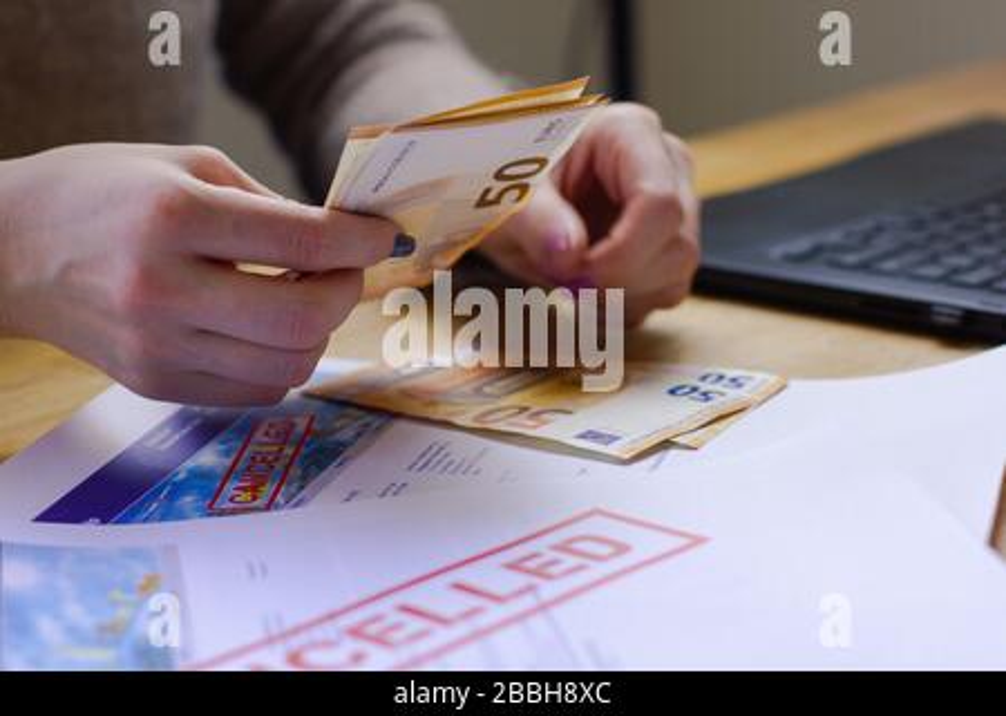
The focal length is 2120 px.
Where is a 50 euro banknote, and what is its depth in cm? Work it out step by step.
Pixel: (566, 403)
Opposite edges: (311, 390), (772, 394)
Size in pixels = sqrt((772 - 311)**2 + (394 - 390)**2) = 461 px
Actual size ~ 13.0 cm
Depth = focal length * actual size / size in pixels = 2120 * 13.0 / 461 = 59.8 cm
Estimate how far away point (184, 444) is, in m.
0.58
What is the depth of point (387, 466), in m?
0.56
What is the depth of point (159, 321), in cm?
55.2
